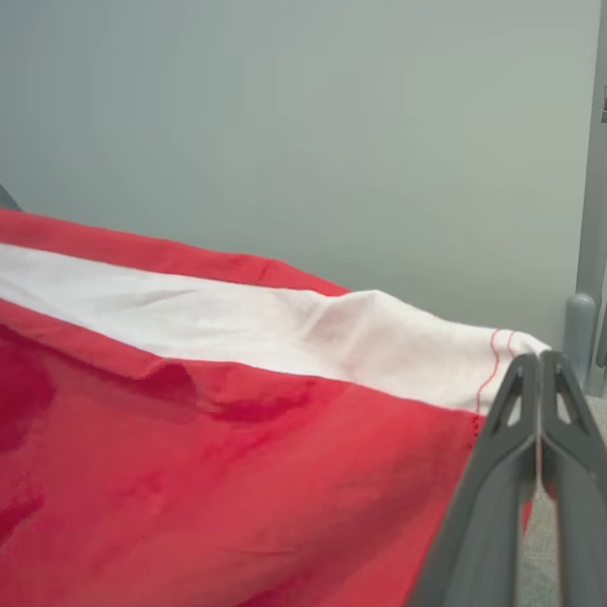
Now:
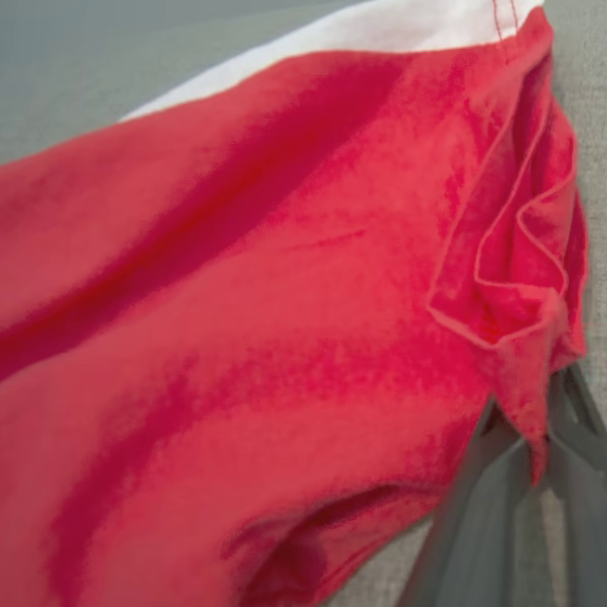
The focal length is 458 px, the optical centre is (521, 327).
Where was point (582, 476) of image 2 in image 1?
on the gripper
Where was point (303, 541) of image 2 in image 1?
out of view
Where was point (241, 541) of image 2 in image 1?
out of view
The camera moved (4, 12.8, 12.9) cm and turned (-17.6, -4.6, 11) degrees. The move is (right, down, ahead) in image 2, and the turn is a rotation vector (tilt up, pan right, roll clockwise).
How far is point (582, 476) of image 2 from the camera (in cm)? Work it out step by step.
Match in image 1: it moves with the camera, so can't triangulate
Depth ≈ 7.1 cm
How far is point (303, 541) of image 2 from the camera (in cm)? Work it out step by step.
Match in image 1: out of view, so can't triangulate
Depth ≈ 9.3 cm
